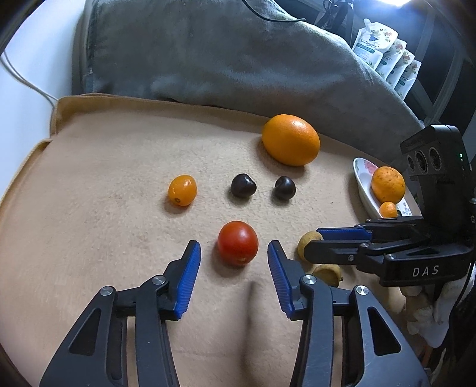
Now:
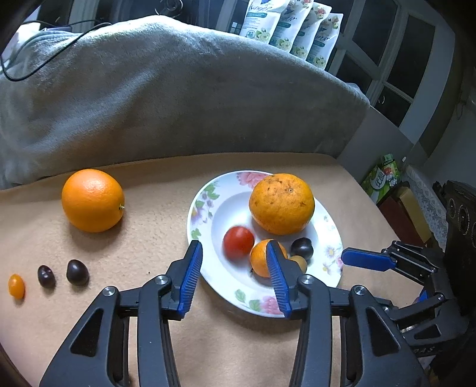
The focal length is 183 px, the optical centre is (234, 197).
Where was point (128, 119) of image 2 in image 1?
[319, 98]
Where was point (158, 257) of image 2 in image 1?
[333, 195]
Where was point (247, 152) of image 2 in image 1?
[358, 150]
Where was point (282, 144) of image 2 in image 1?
[376, 152]
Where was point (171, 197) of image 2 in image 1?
[328, 162]
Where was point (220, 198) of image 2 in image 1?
[358, 171]
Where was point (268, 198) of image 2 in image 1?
[388, 177]
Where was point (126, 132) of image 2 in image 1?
[314, 106]
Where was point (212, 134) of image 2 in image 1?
[349, 130]
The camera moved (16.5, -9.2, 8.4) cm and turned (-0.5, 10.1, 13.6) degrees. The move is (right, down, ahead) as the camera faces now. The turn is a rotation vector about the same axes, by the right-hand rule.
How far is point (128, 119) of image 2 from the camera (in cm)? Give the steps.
In image 1: (319, 98)
Lens distortion: too large to triangulate
Estimated depth ~ 16.1 cm
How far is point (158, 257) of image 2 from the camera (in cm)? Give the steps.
In image 1: (333, 195)
Lens distortion: too large to triangulate
Estimated depth ~ 16.2 cm
